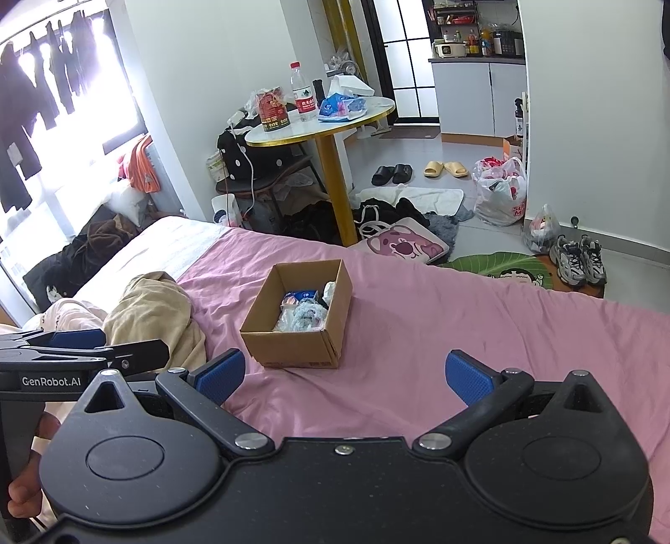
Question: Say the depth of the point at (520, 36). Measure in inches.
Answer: approx. 59.4 in

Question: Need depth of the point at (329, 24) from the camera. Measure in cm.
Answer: approx. 221.9 cm

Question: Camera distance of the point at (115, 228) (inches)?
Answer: approx. 68.3 in

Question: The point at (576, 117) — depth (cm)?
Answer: approx. 82.4 cm

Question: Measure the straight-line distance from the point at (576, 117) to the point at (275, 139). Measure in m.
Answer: approx. 1.097 m

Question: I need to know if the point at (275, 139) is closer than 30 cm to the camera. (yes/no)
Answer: no

